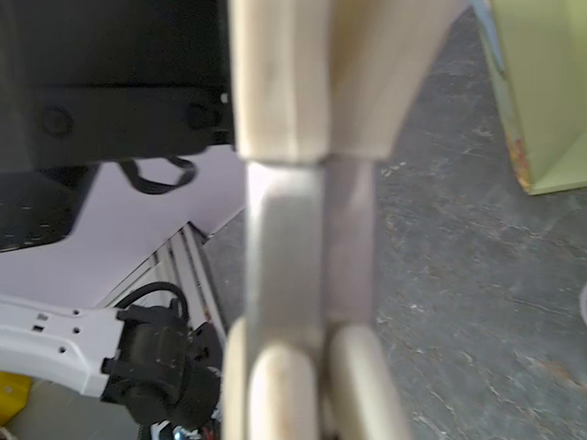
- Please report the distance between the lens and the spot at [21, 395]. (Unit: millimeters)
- 695 millimeters
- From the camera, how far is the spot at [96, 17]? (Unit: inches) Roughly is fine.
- 5 inches
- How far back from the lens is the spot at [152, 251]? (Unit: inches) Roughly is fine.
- 30 inches
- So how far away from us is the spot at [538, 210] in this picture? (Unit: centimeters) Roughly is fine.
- 42 centimeters
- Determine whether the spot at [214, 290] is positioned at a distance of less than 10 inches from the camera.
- No
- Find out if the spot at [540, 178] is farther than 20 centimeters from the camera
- Yes
